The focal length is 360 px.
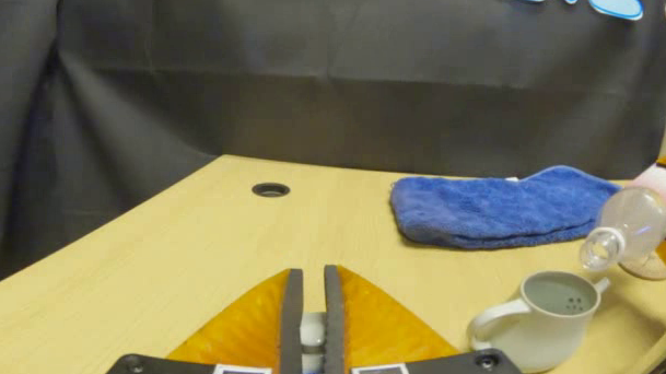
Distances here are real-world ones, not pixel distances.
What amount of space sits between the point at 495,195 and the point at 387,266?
218 mm

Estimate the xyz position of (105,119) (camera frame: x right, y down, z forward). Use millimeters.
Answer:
(-472, -137, 603)

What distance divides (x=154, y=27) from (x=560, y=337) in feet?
2.469

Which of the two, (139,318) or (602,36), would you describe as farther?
(602,36)

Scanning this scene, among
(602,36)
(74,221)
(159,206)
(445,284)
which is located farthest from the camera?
(74,221)

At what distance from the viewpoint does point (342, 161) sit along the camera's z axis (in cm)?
66.4

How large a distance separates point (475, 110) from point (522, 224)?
0.295 metres

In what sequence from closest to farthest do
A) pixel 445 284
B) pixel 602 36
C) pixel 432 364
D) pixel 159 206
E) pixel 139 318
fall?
pixel 432 364, pixel 139 318, pixel 445 284, pixel 159 206, pixel 602 36

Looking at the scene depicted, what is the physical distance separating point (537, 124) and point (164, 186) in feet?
2.541

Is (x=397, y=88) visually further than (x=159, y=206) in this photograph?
Yes

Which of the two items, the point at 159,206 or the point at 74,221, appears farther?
the point at 74,221

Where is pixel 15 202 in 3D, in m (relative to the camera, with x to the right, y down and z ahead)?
(-0.704, 0.091, 0.551)

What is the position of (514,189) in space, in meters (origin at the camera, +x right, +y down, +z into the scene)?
(0.272, 0.016, 0.478)

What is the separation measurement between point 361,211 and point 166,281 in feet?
0.935

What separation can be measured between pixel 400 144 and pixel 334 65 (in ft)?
0.677

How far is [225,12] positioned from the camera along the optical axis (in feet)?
1.721

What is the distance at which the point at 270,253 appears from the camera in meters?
0.368

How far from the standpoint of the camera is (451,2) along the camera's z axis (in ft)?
1.692

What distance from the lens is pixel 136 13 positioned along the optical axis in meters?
0.514

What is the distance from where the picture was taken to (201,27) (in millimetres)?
537

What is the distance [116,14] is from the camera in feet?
1.672

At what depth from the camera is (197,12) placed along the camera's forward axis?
20.54 inches

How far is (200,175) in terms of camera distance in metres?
0.574
